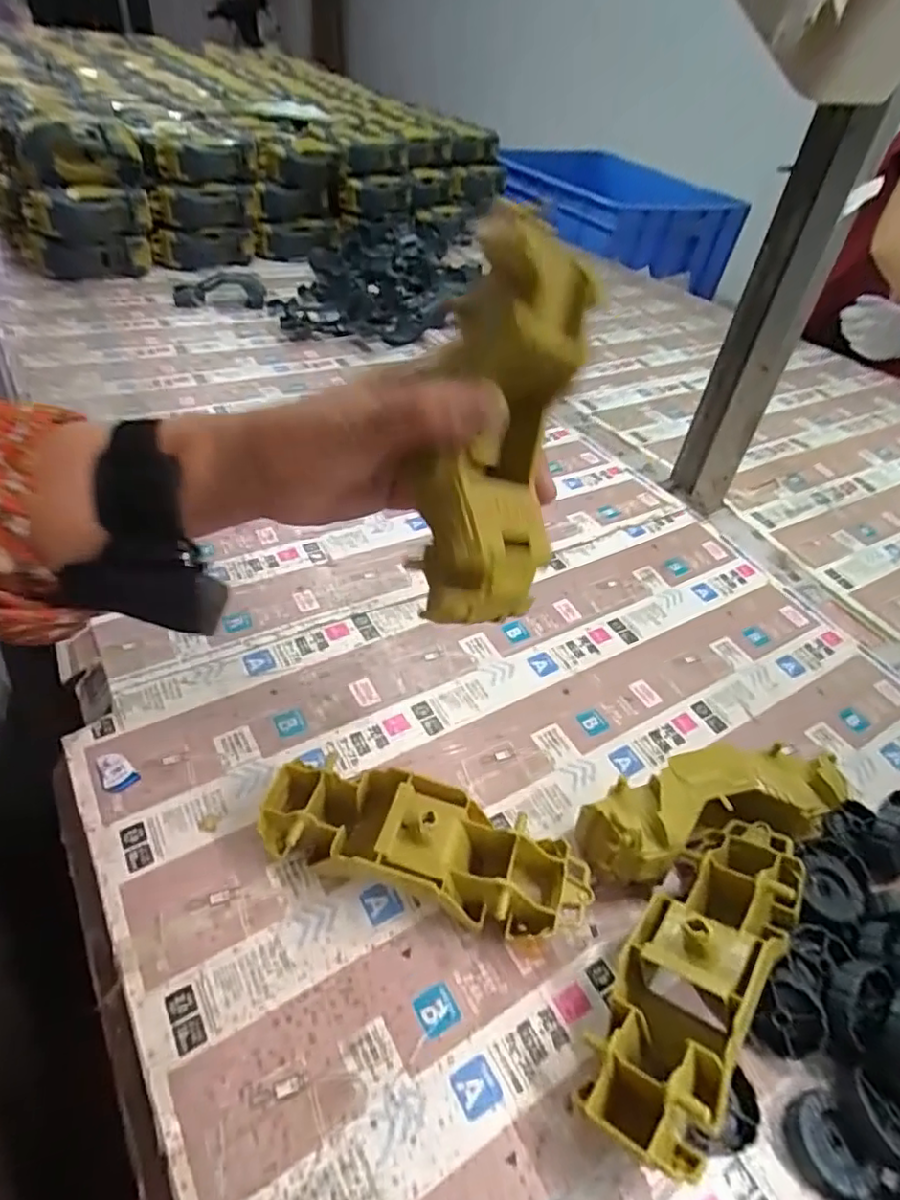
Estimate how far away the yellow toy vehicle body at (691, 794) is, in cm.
37.9
